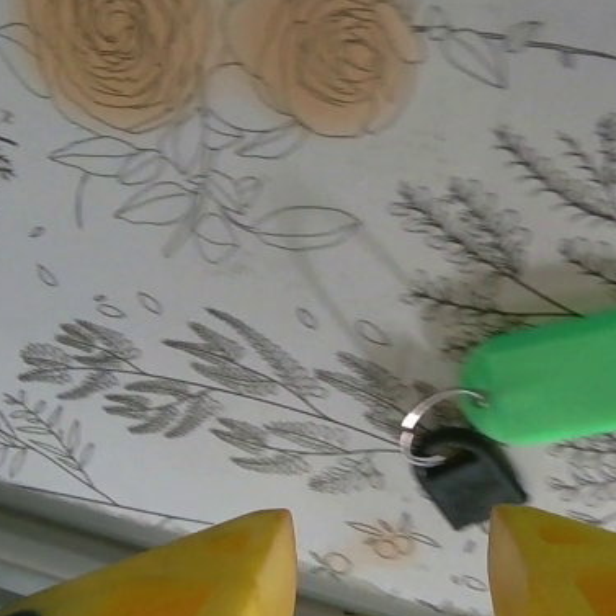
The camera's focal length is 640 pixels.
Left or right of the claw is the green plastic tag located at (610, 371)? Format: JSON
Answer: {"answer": "right"}
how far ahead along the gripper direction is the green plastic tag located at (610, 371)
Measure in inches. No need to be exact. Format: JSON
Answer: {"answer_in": 1}
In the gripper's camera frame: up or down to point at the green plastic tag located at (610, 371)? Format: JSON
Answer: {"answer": "up"}
